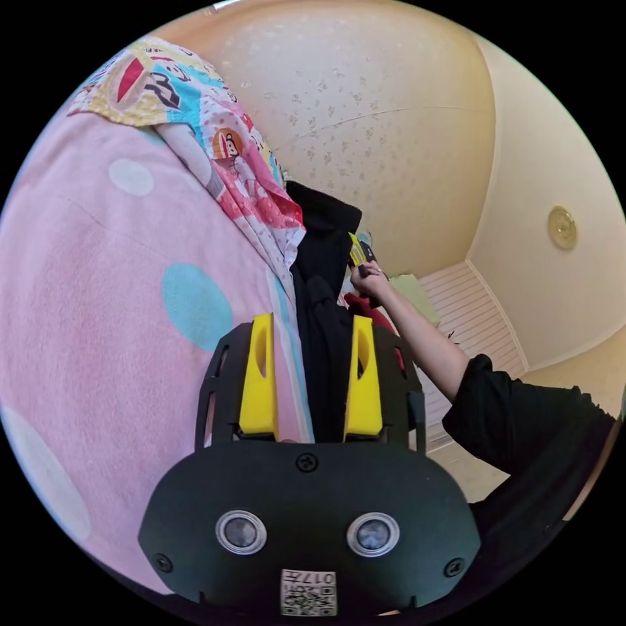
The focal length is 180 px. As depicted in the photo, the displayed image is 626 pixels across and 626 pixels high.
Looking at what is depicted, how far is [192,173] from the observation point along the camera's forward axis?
146mm

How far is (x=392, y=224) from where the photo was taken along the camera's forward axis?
1.745m

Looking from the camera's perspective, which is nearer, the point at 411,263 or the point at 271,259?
the point at 271,259

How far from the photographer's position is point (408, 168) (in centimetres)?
121.8

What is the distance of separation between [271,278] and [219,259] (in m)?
0.111

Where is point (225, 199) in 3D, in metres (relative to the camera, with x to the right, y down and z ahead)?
(-0.117, -0.149, 0.189)

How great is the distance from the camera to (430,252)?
7.104 feet

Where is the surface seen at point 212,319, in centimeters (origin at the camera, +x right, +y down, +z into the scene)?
(-8.2, 0.2, 13.1)

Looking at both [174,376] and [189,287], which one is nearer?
[174,376]

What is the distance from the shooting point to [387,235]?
1.852 metres

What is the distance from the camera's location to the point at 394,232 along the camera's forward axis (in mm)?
1837

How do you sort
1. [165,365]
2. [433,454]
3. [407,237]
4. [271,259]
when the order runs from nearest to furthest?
[165,365] → [271,259] → [433,454] → [407,237]

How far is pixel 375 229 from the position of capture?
178.2 cm

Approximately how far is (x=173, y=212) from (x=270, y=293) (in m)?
0.160

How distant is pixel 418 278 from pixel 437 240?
74.3cm

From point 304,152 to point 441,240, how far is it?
6.703 feet

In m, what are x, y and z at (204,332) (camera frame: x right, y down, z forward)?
(-0.081, 0.011, 0.118)

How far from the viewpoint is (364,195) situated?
4.691 feet

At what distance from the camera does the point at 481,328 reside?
203.2 cm

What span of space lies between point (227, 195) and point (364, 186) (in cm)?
162.8

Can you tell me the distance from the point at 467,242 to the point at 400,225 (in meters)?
1.439

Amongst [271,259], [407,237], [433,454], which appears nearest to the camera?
[271,259]
